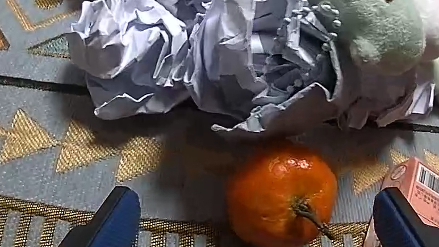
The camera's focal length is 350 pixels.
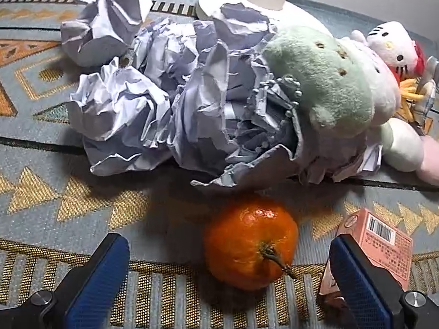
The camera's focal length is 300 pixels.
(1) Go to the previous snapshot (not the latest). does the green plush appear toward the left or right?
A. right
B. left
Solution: A.
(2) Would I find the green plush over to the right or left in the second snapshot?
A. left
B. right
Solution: B.
